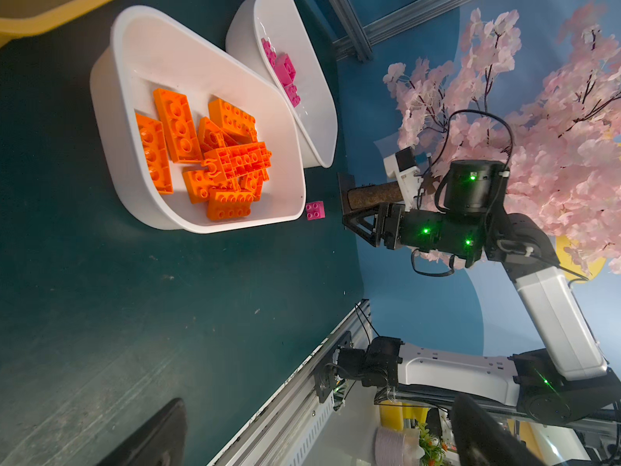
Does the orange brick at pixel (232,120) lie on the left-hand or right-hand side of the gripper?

For the orange brick at pixel (232,120), it's left.

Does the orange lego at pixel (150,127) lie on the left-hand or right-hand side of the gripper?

For the orange lego at pixel (150,127), it's left.

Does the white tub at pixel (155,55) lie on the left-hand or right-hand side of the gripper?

For the white tub at pixel (155,55), it's left.

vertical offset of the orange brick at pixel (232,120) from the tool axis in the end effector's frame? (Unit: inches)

In the end effector's frame, the vertical correction needed to align with the orange brick at pixel (232,120) is 3.3 in up.

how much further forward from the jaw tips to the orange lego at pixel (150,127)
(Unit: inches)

That'd be 8.0 in.

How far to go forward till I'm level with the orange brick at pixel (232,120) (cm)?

29.1 cm in the pointing direction.

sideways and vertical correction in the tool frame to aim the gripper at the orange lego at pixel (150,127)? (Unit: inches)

To center the orange lego at pixel (150,127) on the tool axis, the gripper moves 6.0 in left and 3.2 in up.

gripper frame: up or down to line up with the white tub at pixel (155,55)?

In the end effector's frame, the vertical direction toward the white tub at pixel (155,55) is up.

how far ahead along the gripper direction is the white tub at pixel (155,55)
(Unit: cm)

The white tub at pixel (155,55) is 22.3 cm ahead.

